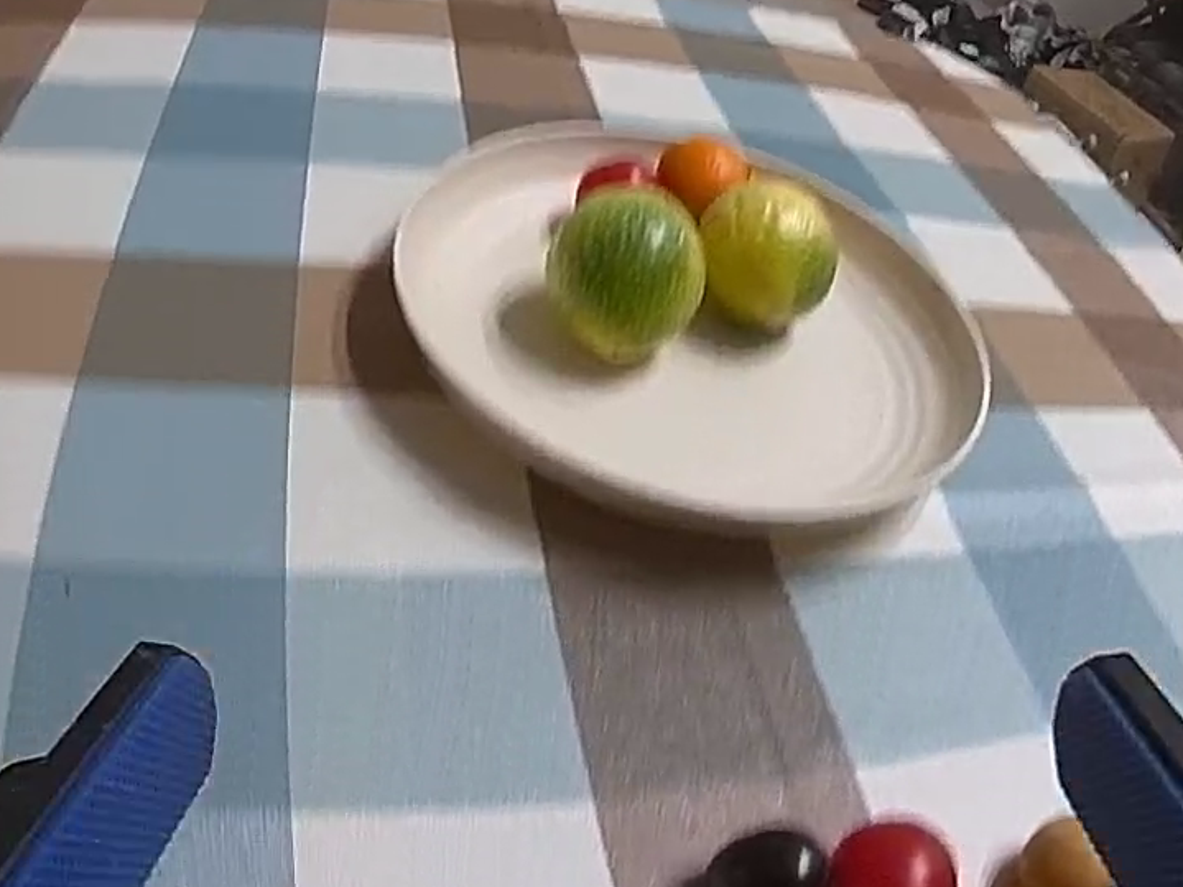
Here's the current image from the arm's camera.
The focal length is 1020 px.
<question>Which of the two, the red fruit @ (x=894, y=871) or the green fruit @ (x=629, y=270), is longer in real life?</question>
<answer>the green fruit</answer>
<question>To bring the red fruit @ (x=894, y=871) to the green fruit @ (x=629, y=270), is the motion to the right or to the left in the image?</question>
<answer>left</answer>
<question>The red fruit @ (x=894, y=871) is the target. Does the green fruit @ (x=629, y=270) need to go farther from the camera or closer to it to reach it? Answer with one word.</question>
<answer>closer</answer>
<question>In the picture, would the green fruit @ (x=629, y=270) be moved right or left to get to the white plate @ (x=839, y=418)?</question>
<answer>right</answer>
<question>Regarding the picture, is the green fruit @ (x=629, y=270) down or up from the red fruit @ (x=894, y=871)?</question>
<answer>up</answer>
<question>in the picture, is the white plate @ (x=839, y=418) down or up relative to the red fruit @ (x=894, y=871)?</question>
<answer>up</answer>
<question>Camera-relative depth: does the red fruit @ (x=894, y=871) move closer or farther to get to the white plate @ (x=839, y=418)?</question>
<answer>farther</answer>
